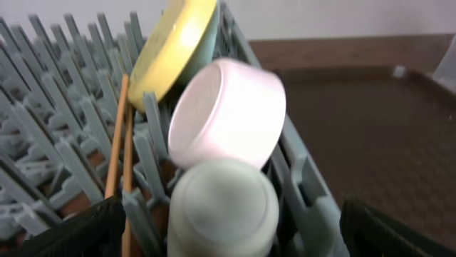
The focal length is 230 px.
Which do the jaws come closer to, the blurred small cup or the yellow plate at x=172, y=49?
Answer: The blurred small cup
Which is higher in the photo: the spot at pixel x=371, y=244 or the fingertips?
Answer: The fingertips
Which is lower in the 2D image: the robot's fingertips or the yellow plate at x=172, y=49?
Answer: The robot's fingertips
